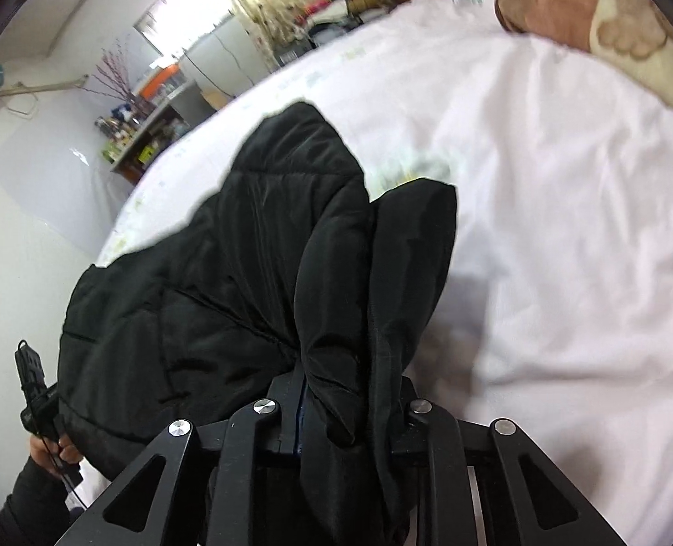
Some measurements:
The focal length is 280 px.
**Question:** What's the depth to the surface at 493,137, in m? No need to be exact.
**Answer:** 0.20 metres

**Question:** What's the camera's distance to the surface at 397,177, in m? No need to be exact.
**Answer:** 0.24 metres

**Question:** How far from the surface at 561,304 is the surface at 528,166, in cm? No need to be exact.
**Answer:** 12 centimetres

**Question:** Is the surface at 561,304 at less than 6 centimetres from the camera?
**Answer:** no

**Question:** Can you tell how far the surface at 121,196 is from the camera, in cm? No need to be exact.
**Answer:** 138 centimetres

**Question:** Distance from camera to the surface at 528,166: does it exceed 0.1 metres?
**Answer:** yes

